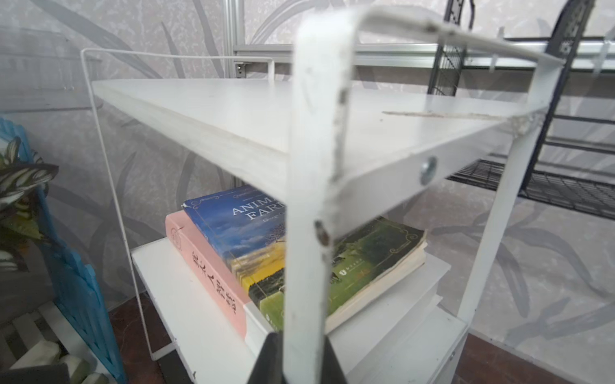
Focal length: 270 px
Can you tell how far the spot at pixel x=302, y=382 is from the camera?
approximately 2.7 in
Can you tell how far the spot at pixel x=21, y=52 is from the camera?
approximately 13.5 in
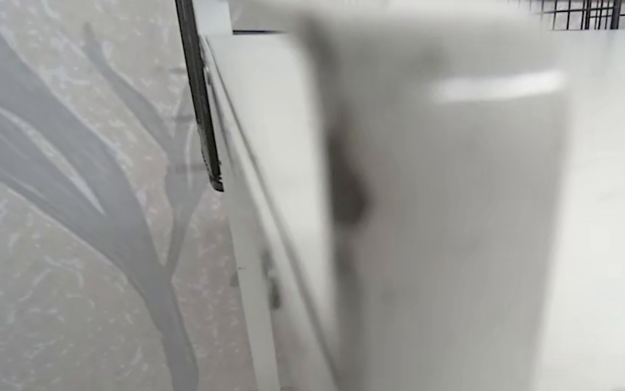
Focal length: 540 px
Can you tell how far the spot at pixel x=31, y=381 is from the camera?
approximately 19.6 in
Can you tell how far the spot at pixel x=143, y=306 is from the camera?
approximately 19.6 in
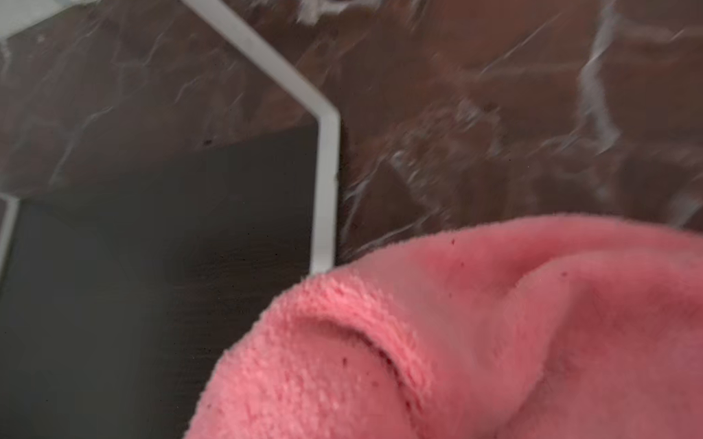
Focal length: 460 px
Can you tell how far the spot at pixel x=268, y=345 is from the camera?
approximately 3.4 in
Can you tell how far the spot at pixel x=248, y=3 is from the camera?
approximately 13.6 in
